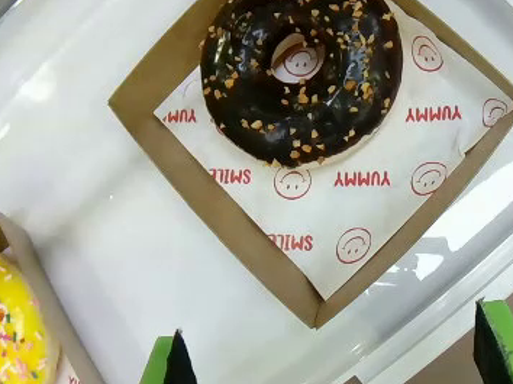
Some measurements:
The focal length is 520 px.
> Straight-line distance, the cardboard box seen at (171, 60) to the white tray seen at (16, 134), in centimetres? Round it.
Roughly 12 cm.
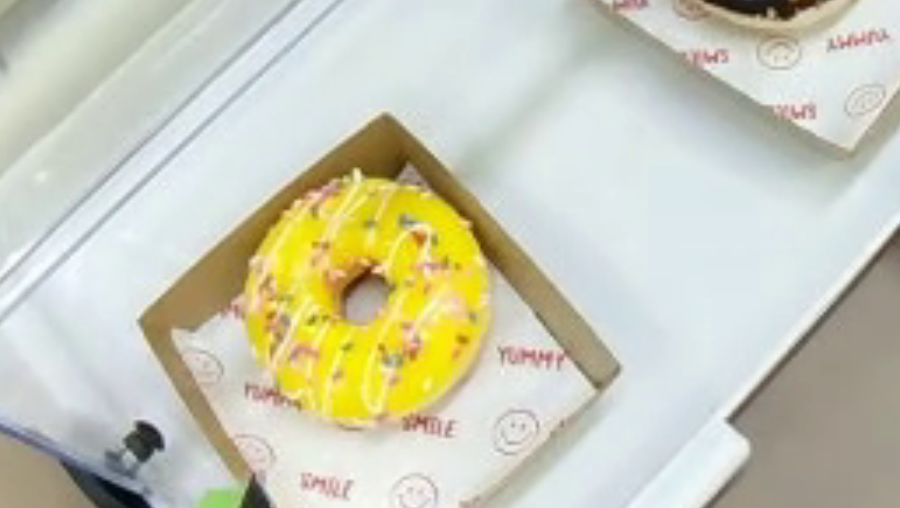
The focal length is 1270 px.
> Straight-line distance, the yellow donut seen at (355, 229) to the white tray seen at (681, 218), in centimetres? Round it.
Roughly 12 cm.
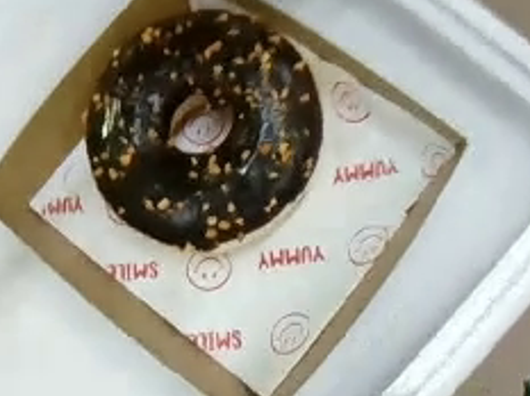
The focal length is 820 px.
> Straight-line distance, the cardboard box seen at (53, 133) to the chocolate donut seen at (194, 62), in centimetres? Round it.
Roughly 7 cm.
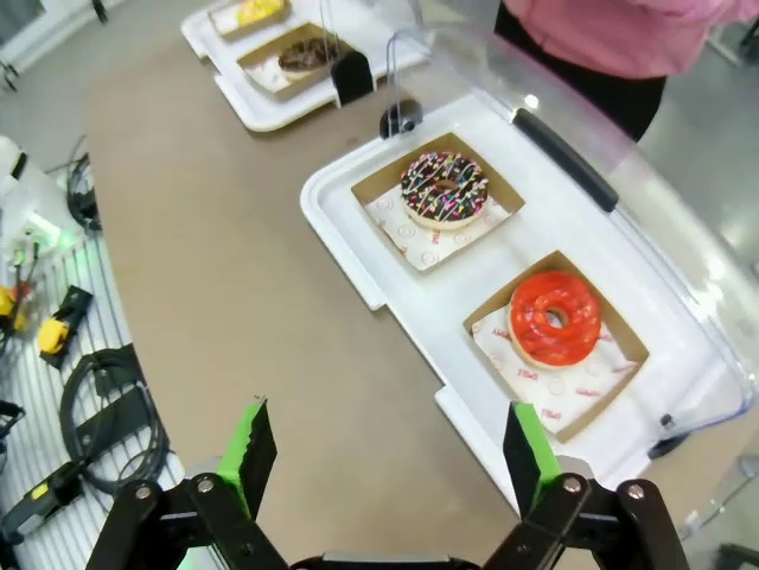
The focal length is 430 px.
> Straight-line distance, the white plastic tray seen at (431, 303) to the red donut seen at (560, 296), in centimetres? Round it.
Roughly 13 cm.
